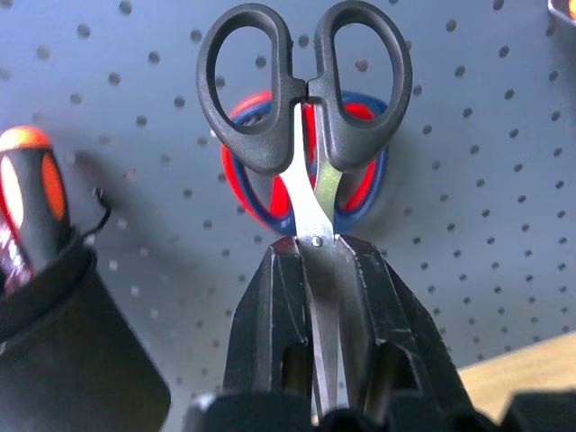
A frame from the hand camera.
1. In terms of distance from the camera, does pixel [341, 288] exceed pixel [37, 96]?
No.
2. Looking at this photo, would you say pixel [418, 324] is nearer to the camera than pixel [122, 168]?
Yes.
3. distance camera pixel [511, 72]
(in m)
Approx. 0.187 meters.
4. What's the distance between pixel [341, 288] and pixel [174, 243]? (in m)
Approx. 0.161 meters.
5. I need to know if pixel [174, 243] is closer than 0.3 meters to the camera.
Yes.
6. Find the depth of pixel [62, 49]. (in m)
Approx. 0.172 meters.
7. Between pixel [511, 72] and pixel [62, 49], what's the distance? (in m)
Approx. 0.232 meters.
